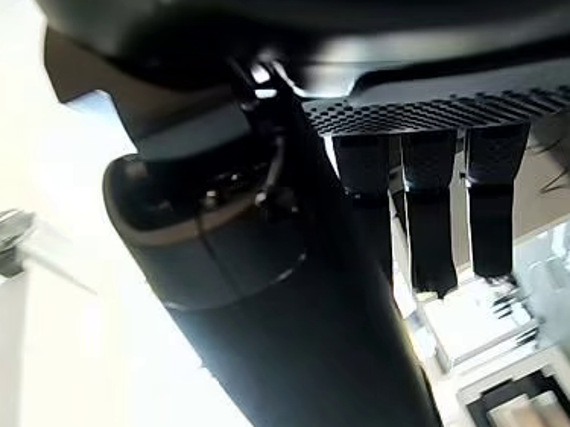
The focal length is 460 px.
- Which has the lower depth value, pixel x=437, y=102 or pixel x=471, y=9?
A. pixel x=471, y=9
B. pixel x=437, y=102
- A.
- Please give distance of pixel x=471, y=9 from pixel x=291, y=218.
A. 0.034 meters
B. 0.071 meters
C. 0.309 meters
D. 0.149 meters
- A.
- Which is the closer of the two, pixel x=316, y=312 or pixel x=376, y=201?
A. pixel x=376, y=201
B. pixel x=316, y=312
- B.
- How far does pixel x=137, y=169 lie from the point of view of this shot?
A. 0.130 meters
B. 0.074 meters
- B.
